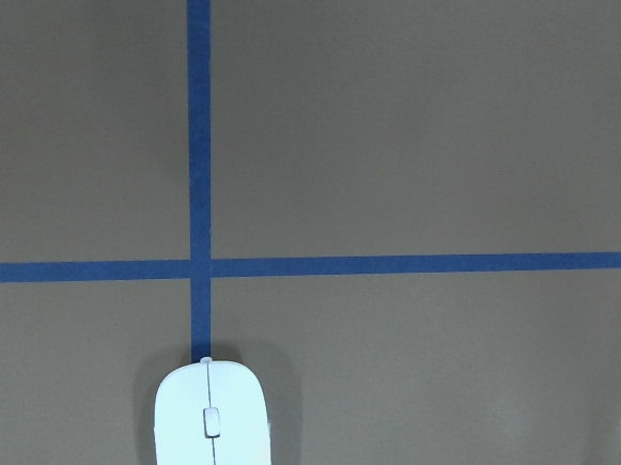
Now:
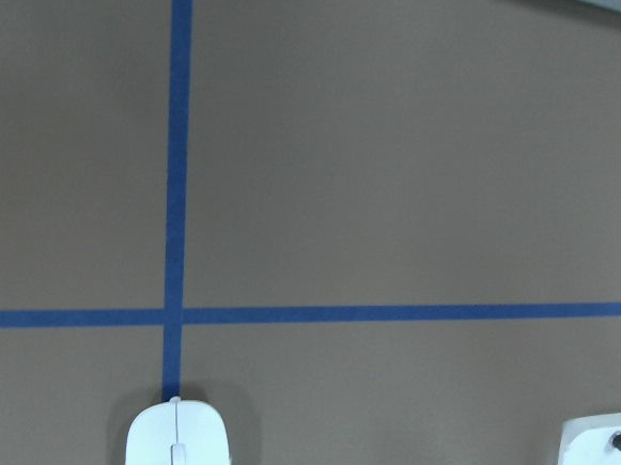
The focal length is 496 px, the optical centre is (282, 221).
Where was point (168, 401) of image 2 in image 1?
[198, 361]
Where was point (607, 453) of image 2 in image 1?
out of view
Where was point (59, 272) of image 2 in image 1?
[71, 219]
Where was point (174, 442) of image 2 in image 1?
[207, 405]
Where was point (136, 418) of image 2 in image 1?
[163, 381]
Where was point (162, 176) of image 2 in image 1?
[183, 107]
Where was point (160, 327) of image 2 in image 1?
[187, 281]
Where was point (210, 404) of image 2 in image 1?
[244, 364]
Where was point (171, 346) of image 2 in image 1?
[200, 302]
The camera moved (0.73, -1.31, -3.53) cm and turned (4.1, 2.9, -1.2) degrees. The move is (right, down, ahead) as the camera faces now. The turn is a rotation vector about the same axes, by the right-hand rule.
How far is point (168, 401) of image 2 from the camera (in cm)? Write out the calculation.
Same point in image 1: (198, 361)
Lens distortion: small
Without the rotation = (198, 361) rotated by (-4.1, -2.9, 1.2) degrees = (166, 400)
Parallax in x = 166 - 168 = -2 px, too small to triangulate
Depth by eye ≈ 28.5 cm
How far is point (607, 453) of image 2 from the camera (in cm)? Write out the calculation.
Same point in image 1: out of view, so can't triangulate
Depth by eye ≈ 35.0 cm
